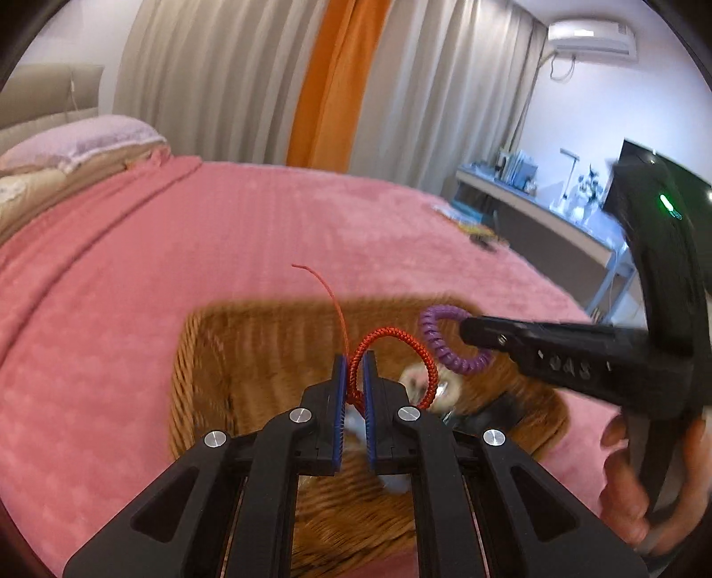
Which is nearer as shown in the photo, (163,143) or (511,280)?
(511,280)

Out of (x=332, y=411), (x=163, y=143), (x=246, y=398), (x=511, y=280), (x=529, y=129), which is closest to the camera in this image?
(x=332, y=411)

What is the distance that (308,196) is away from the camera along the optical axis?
0.721 meters

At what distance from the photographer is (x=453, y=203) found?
1.782m

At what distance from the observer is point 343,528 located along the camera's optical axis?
0.384ft

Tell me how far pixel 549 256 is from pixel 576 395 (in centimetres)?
160.9

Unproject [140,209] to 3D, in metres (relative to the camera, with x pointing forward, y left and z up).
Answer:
(0.450, 0.484, 0.192)

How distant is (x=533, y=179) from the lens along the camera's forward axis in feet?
5.496

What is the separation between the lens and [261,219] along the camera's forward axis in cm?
51.4

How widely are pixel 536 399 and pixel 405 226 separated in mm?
553

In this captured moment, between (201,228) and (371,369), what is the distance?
450mm

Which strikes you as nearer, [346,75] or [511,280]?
[511,280]

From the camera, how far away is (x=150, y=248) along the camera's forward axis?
0.335 m

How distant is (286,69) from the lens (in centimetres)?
122.0

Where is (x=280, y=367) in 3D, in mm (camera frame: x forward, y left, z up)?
(219, 64, -62)

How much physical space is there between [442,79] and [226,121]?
59.64 inches

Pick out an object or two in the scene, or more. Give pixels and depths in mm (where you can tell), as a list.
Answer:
- red braided cord bracelet [392,351]
- pale lilac pillow [89,138]
- tan-brown woven basket [267,343]: 211 mm
- pink bedspread [223,231]: 433 mm

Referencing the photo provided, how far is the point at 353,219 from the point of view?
0.630 m
